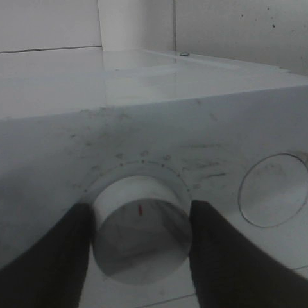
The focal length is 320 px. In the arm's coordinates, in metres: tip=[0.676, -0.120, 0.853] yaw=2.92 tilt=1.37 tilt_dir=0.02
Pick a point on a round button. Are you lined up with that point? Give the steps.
Round button: pixel (273, 190)
Going straight down, the gripper lands at: (136, 224)
Gap right in the image ≈ -0.010 m, ignoring height (the point only appears right of the landing spot because of the viewpoint)
Gap up in the image ≈ -0.003 m
Image right, in the arm's axes = (cos(yaw), sin(yaw)) = (cos(2.92), sin(2.92)) = (-0.976, 0.220)
Image up, in the arm's axes = (-sin(yaw), cos(yaw)) = (-0.220, -0.976)
Move = gap right × image right + gap up × image up = -0.010 × (-0.976, 0.220) + (-0.003) × (-0.220, -0.976) = (0.010, 0.001) m
New position = tip + move = (0.676, -0.120) + (0.010, 0.001) = (0.686, -0.119) m
Length of the move = √(0.010² + 0.001²) = 0.010 m
Lined up (within 0.02 m)? 0.010 < 0.02, so yes
